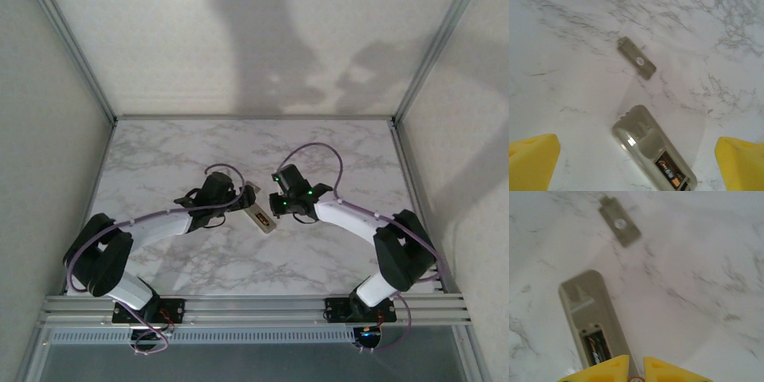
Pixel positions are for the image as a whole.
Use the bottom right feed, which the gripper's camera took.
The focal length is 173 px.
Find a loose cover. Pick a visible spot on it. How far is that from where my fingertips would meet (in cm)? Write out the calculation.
Where the fingertips would meet: at (636, 364), depth ≈ 9.3 cm
Loose cover: at (620, 221), depth ≈ 18.4 cm
Forward = object depth - fingertip depth = 18.4 - 9.3 = 9.1 cm
Right of the fingertips ≈ -1.7 cm
Down from the fingertips ≈ -11.7 cm
Distance = √(forward² + right² + down²) = √(9.1² + (-1.7)² + (-11.7)²) = 14.9 cm
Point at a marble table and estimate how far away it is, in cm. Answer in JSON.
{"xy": [714, 279], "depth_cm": 16.1}
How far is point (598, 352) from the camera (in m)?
0.157
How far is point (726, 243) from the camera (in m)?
0.161
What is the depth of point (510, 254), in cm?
21.5
